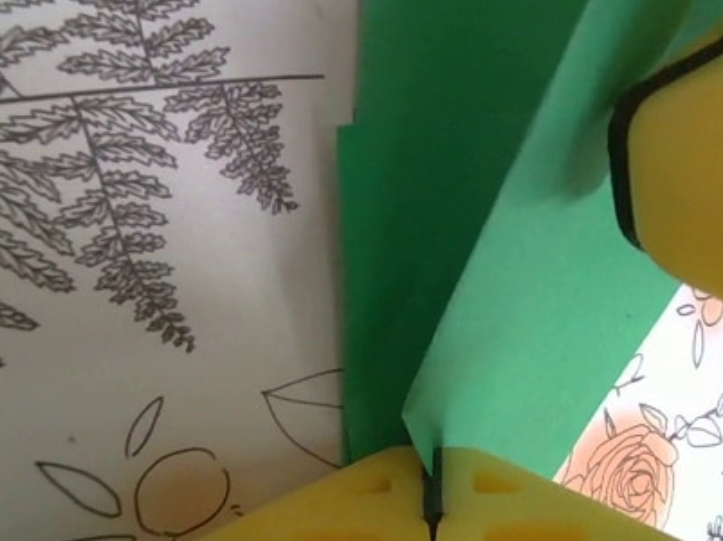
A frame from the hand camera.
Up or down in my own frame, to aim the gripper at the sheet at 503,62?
Up.
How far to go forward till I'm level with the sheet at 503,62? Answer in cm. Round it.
About 2 cm.
